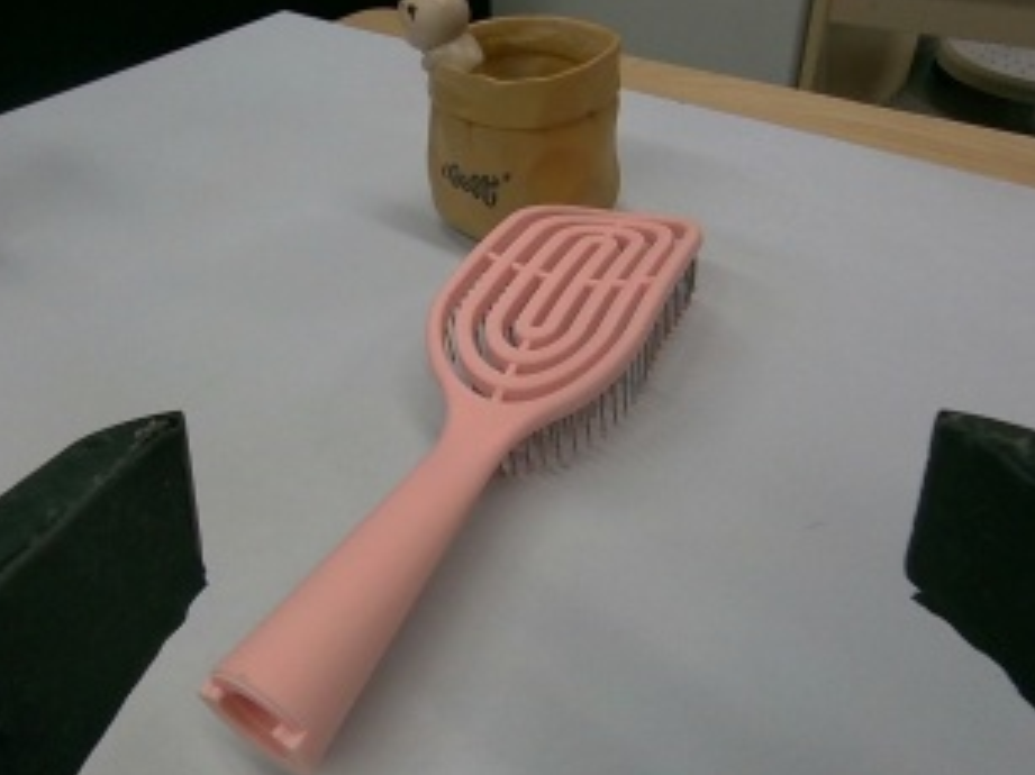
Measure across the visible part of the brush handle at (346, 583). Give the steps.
Real size ≈ 8.2 cm
Edges: (251, 740), (425, 456)
Apparent size = √((425 − 251)² + (740 − 456)²) = 333 px
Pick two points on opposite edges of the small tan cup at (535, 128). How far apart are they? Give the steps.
Real size ≈ 7.5 cm
Edges: (429, 128), (615, 128)
Apparent size = 615 − 429 = 186 px
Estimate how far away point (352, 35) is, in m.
0.57
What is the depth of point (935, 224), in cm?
30.4
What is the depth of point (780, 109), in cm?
43.4
